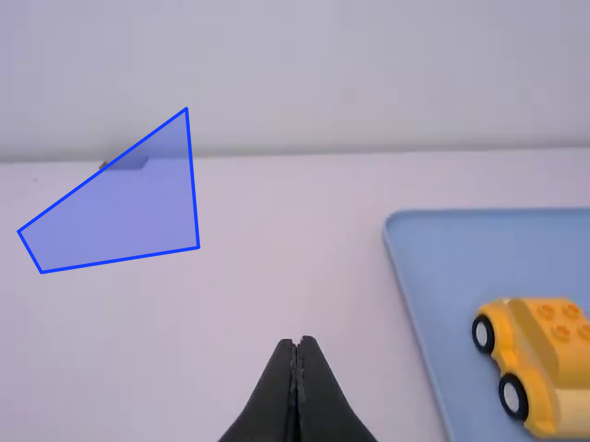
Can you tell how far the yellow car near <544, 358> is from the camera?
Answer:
0.218 m.
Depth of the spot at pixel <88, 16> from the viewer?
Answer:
0.453 m.
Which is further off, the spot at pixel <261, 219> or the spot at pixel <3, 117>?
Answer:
The spot at pixel <3, 117>.
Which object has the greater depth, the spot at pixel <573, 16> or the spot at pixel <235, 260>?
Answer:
The spot at pixel <573, 16>.
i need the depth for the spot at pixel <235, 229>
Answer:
0.406 m.
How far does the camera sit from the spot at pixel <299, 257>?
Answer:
0.371 m.
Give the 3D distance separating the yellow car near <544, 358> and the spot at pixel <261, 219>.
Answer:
0.293 m.
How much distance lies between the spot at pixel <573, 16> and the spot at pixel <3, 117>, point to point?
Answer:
0.801 m.
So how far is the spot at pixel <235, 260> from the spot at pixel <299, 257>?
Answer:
0.065 m.
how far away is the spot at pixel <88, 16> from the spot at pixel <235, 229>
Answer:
0.337 m.
